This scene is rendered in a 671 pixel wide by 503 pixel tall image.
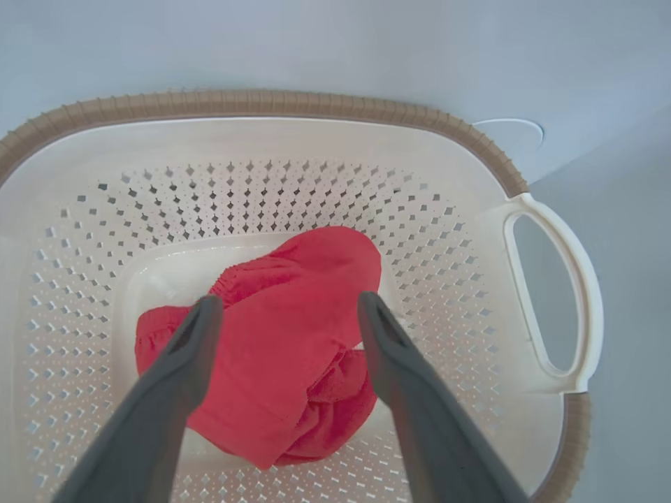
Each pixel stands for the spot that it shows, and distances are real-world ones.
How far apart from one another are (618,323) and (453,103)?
358 millimetres

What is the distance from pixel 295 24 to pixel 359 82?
0.051 metres

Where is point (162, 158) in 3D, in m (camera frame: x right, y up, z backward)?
(-0.103, 0.056, -0.198)

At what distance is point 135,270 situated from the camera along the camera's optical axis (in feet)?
0.813

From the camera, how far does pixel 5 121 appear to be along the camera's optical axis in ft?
0.558

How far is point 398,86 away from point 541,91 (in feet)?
0.307

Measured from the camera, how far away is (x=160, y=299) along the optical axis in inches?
9.80

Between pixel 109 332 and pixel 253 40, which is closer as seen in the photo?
pixel 253 40

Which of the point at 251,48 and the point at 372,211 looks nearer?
the point at 251,48

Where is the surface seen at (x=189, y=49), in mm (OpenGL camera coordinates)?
(-67, 93, -154)

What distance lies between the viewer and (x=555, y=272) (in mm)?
395

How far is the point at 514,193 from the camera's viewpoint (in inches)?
7.46

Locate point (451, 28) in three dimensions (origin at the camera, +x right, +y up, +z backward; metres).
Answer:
(0.054, 0.105, -0.168)

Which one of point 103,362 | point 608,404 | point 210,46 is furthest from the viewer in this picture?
point 608,404

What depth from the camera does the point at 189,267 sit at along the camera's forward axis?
266mm

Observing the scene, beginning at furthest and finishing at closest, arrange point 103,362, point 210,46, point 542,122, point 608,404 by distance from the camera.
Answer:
point 608,404
point 542,122
point 103,362
point 210,46

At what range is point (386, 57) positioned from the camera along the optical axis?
17.9cm

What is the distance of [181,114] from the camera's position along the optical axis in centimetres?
17.4

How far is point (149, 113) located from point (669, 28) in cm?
27.1

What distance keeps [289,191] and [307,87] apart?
0.273 feet

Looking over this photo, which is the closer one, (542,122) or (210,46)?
(210,46)

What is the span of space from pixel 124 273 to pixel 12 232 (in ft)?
0.266

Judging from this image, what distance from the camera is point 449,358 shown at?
220 millimetres
